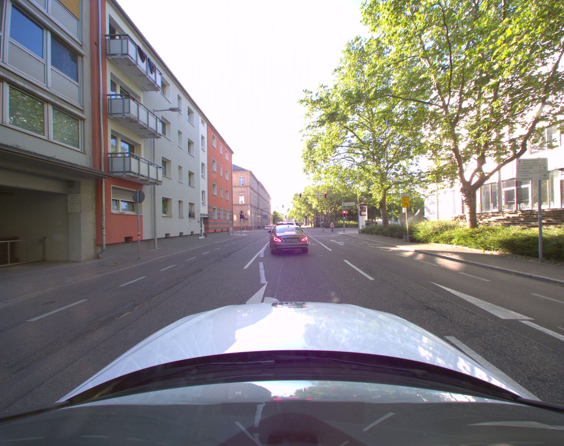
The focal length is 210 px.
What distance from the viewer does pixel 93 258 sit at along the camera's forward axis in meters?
9.31

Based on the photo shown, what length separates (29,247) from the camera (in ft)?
30.0

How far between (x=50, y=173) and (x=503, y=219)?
2660 cm

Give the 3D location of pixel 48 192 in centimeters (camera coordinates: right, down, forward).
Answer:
(-950, -115, 843)

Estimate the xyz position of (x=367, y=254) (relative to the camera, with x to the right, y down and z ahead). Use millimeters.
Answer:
(3907, 1538, 10069)

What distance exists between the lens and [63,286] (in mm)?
5895

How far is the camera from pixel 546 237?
7631mm

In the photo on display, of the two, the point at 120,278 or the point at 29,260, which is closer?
the point at 120,278

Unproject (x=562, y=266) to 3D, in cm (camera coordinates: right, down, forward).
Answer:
(854, 135, 652)

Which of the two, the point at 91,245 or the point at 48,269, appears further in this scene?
the point at 91,245

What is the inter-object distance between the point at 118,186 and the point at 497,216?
2628cm

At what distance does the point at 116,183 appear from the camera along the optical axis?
34.4ft

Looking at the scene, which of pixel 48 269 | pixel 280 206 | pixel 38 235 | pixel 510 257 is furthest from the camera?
pixel 280 206

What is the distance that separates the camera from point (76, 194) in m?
8.87

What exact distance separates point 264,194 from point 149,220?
6455 centimetres

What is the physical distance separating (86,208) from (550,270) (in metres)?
16.6

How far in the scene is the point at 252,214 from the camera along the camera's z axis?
51.5 metres

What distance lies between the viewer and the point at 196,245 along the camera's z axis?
15812mm

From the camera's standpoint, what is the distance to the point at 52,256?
9.05 meters

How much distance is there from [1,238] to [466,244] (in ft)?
67.3

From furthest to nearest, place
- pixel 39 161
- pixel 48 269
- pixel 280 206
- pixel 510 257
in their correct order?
pixel 280 206 → pixel 510 257 → pixel 48 269 → pixel 39 161

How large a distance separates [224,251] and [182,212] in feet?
23.7

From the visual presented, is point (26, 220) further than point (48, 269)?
Yes
